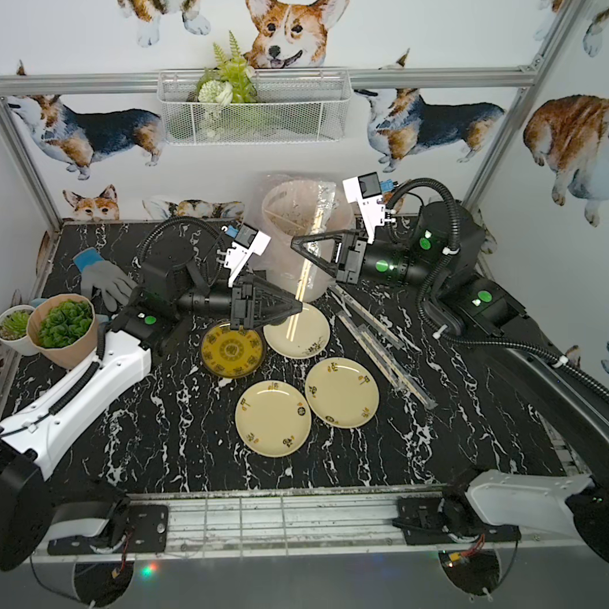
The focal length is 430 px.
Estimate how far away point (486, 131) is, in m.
1.080
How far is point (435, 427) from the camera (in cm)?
86.9
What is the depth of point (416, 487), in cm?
81.0
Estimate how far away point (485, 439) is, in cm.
85.4
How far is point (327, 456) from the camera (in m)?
0.833
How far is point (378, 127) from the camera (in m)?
1.080
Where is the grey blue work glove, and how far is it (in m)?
(114, 286), 1.064 m
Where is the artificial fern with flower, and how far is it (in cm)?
(228, 98), 83.1 cm
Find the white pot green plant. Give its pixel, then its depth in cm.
(11, 322), 90.1 cm
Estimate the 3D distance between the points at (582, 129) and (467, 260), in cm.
61.5
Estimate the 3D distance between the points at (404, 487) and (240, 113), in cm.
78.6
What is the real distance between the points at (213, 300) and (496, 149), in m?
0.896
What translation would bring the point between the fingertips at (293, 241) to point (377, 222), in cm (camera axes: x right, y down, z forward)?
10.9, -2.4, -3.7
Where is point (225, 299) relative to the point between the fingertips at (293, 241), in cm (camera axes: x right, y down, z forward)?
-9.7, 8.1, -0.4
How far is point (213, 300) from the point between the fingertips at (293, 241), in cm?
14.1
